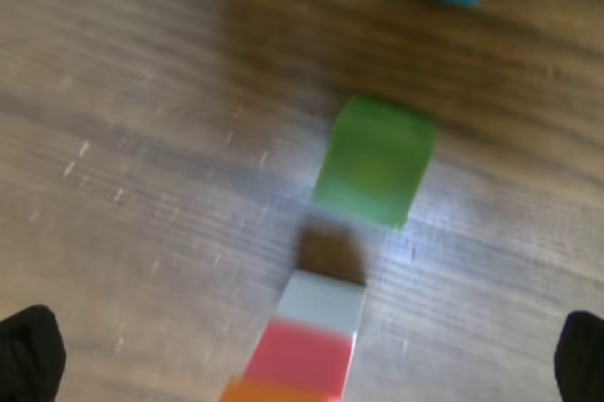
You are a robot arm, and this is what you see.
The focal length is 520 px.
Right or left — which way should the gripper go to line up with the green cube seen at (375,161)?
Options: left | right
right
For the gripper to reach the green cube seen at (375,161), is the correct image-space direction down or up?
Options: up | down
up
